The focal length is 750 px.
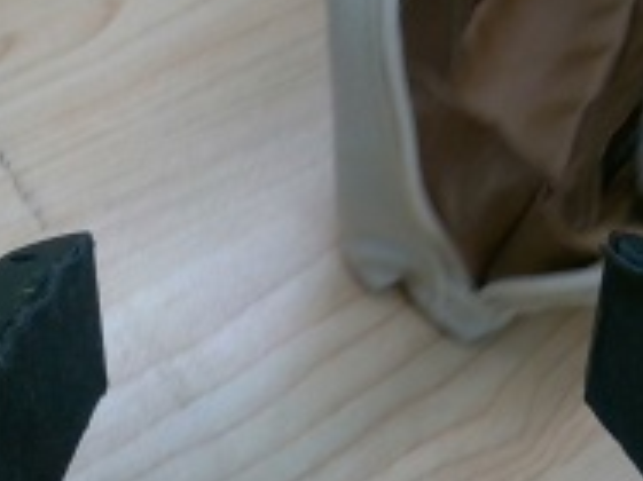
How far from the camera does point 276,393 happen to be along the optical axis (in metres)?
0.16

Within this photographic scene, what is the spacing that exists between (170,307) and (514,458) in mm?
82

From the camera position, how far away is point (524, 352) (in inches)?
6.78

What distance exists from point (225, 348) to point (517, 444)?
0.07 m

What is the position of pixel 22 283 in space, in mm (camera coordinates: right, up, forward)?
(-36, -5, 89)

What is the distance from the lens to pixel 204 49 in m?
0.22

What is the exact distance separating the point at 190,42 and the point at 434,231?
0.11 meters

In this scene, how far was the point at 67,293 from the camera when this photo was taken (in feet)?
0.31

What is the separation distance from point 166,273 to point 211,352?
2.3 cm

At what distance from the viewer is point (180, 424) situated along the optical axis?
6.00 inches

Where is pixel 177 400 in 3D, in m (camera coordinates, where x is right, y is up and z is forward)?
(-0.031, -0.034, 0.155)

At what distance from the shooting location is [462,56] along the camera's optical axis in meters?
0.22

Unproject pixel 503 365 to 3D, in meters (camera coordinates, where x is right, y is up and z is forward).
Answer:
(0.041, -0.029, 0.169)

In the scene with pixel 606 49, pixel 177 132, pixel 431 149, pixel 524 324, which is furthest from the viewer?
pixel 606 49

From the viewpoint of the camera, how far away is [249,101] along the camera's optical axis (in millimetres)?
210

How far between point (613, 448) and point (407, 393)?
0.05m

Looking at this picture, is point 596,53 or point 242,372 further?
point 596,53

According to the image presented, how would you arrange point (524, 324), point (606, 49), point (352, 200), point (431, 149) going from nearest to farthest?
point (431, 149) → point (352, 200) → point (524, 324) → point (606, 49)

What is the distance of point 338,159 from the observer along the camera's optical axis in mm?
149

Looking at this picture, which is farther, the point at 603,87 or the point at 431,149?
the point at 603,87

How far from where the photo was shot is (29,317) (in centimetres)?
8.2

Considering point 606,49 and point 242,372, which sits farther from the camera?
point 606,49

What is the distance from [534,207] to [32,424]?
0.305ft
